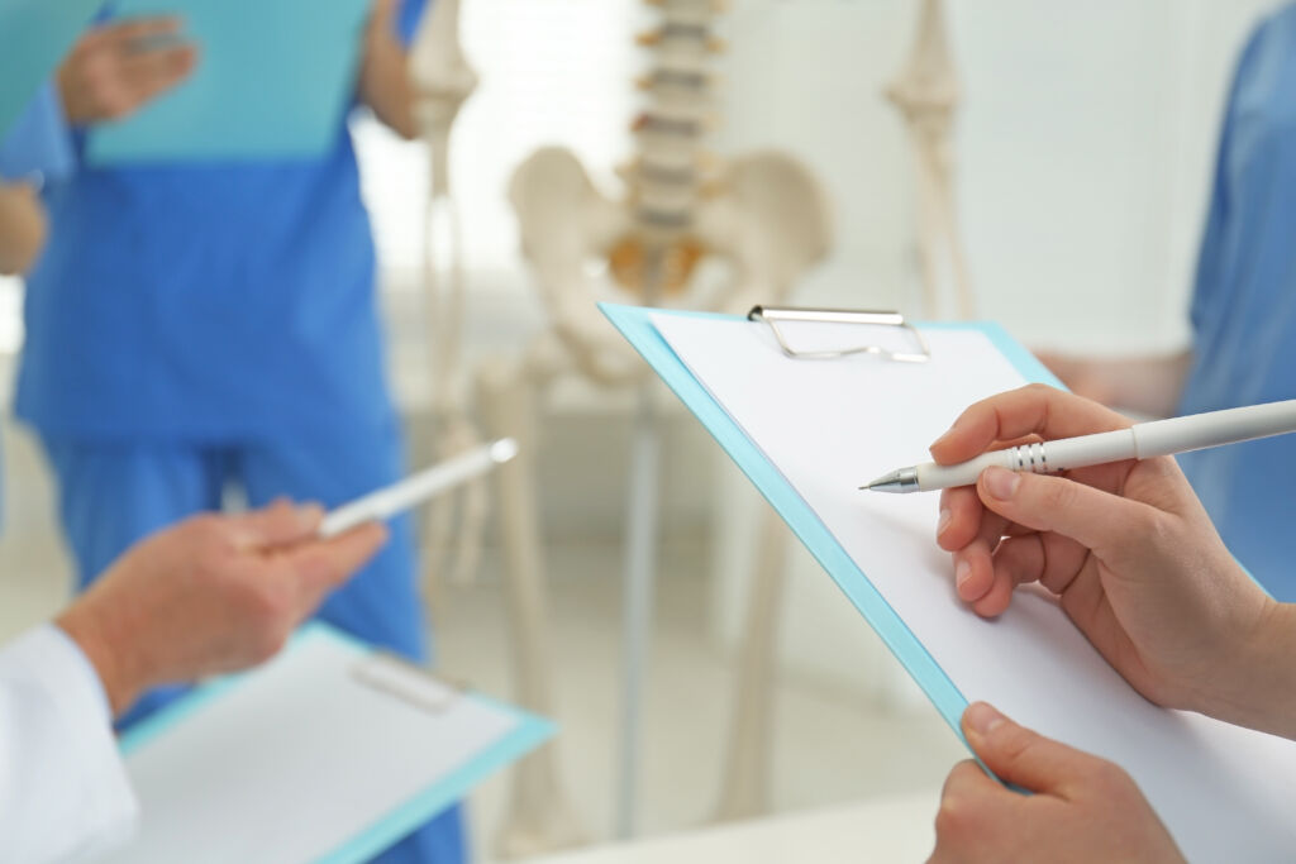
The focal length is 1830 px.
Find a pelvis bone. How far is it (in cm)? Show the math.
Position in the image: (603, 230)
Endpoints: (533, 265), (828, 220)
Size in the image = sqrt((828 - 533)^2 + (265 - 220)^2) = 298 px
Physical size: about 24.6 cm
Distance = focal length * physical size / size in the image = 1830 * 24.6 / 298 = 151.1 cm
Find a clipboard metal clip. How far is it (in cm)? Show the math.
Position in the image: (846, 319)
Endpoints: (747, 316), (930, 349)
Size in the image = sqrt((930 - 747)^2 + (349 - 316)^2) = 186 px
Physical size: about 7.2 cm
Distance = focal length * physical size / size in the image = 1830 * 7.2 / 186 = 70.8 cm
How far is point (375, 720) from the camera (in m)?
0.912
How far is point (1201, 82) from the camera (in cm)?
184.3
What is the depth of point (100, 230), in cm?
123.3
